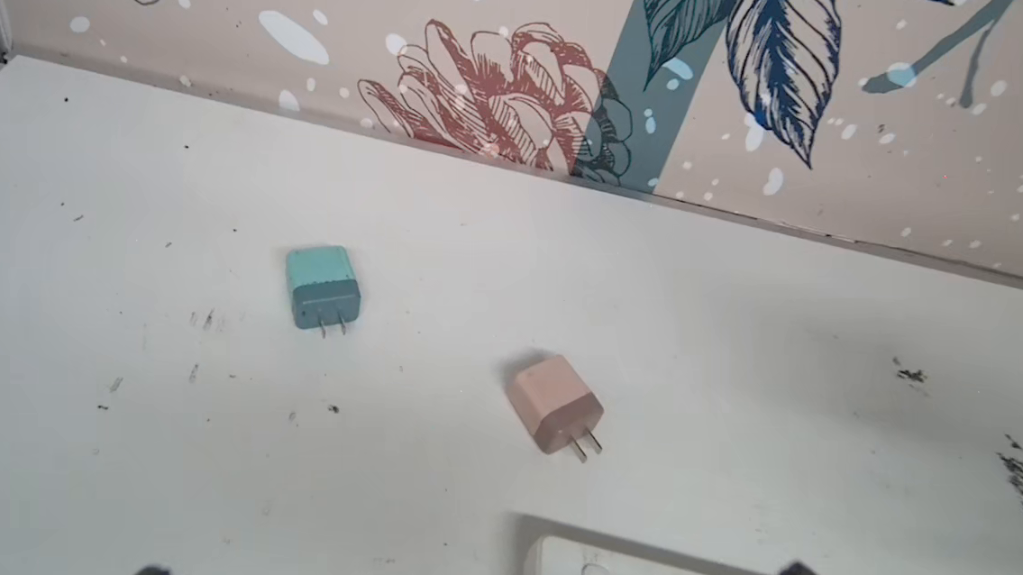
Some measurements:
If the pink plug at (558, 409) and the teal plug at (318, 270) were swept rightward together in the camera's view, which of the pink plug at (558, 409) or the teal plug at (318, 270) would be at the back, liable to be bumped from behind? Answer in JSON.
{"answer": "the teal plug"}
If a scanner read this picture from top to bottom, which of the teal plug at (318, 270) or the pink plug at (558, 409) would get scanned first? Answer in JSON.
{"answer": "the teal plug"}
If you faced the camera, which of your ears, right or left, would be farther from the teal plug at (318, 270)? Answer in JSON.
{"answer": "left"}
